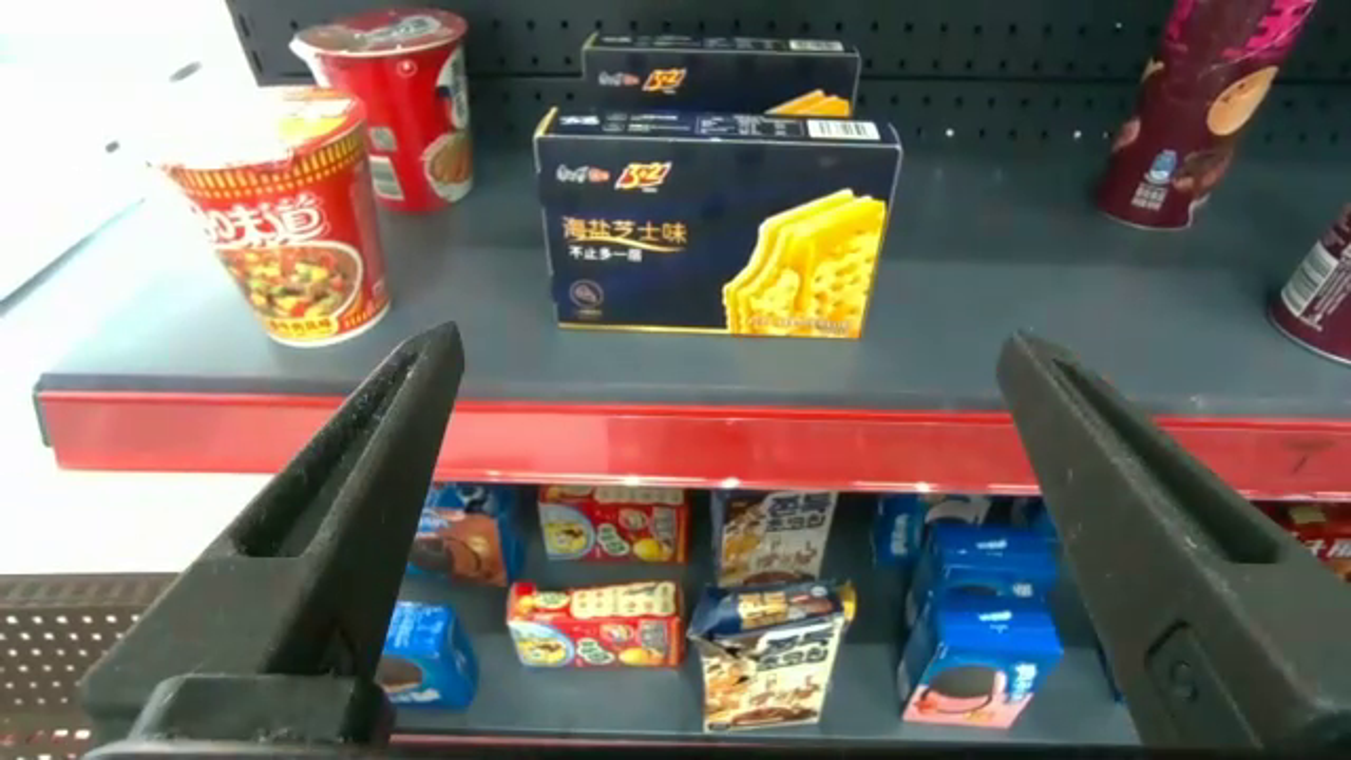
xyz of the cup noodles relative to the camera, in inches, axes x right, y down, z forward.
(-6.7, -2.9, 11.4)
